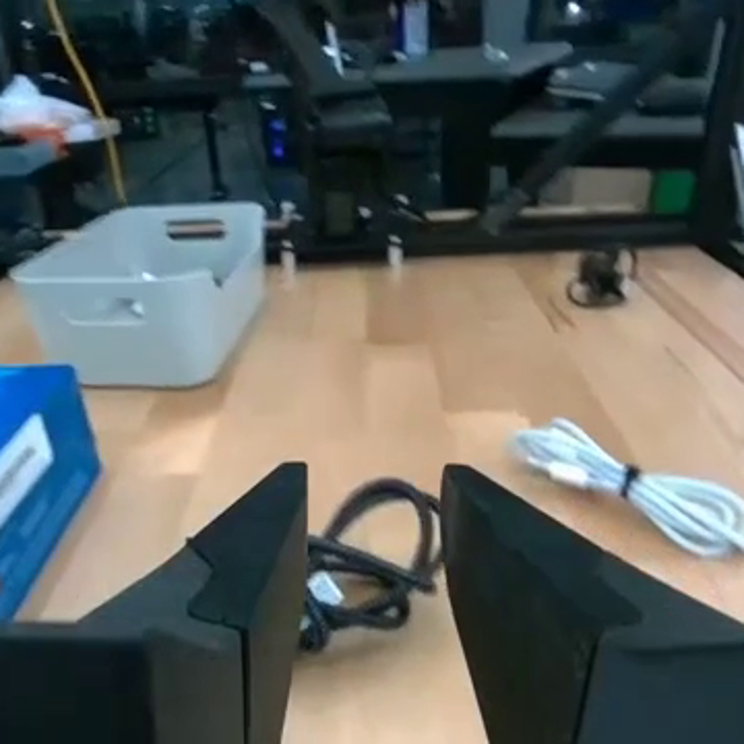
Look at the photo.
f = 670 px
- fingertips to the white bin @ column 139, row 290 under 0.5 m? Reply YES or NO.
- YES.
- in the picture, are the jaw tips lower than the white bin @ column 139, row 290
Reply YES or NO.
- YES.
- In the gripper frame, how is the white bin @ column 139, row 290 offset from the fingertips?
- Left 0.123 m, down 0.038 m, forward 0.325 m.
